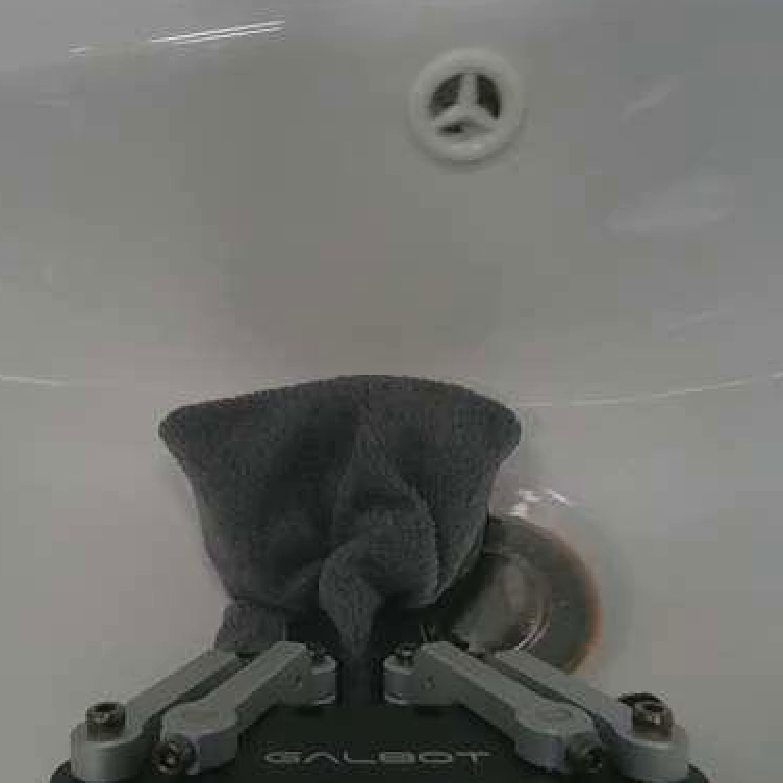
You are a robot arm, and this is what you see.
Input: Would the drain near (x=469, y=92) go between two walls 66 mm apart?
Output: yes
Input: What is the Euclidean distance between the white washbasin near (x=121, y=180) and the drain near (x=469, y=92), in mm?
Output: approximately 95 mm
